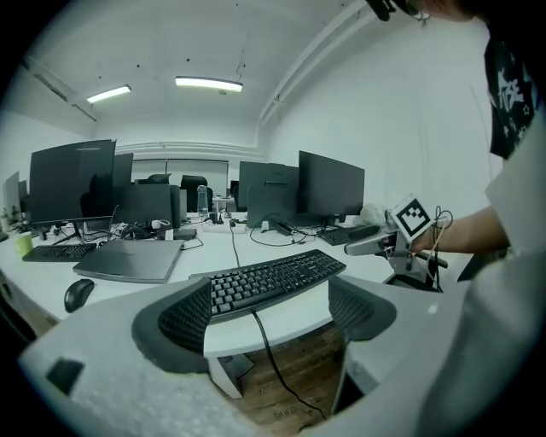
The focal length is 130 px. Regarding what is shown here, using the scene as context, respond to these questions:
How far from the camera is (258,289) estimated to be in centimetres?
26.1

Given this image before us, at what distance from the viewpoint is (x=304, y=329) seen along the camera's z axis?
0.619 feet

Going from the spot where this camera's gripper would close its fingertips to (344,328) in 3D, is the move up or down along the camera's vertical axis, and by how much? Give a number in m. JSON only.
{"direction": "down", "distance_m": 0.018}

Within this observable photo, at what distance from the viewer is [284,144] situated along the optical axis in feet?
8.392

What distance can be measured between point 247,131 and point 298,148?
1.656 m

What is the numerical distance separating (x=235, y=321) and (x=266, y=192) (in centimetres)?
61.1

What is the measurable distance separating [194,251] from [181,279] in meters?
0.169

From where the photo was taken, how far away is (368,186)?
43.58 inches

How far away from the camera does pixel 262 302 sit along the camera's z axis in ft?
0.752

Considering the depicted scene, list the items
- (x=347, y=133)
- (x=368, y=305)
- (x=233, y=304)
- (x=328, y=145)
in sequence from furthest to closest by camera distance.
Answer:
(x=328, y=145) → (x=347, y=133) → (x=233, y=304) → (x=368, y=305)

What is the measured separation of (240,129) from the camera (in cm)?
283.8

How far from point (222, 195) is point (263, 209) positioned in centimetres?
317.1

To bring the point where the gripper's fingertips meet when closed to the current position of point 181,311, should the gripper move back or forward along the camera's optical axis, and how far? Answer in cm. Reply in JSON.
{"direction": "back", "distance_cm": 6.2}

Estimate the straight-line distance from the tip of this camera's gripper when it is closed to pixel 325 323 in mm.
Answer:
219

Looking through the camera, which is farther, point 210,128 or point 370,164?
point 210,128

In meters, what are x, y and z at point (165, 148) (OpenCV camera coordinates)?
(-2.604, -1.653, 2.332)

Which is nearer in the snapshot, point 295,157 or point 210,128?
point 295,157

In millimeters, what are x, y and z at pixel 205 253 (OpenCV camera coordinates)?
(-249, 137, 429)

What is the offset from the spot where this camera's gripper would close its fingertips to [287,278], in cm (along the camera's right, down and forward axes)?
(2.7, 10.4, 19.6)

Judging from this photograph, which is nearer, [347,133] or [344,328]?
[344,328]

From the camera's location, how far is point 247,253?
18.58 inches

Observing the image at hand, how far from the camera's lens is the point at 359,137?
113.3 cm

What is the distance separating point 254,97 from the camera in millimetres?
2512

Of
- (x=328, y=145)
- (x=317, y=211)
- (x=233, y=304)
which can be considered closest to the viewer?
(x=233, y=304)

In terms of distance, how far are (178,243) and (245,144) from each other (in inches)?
128.68

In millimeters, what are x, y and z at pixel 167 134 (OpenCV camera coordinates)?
(-2495, -1945, 2213)

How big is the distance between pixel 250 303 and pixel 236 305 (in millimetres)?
27
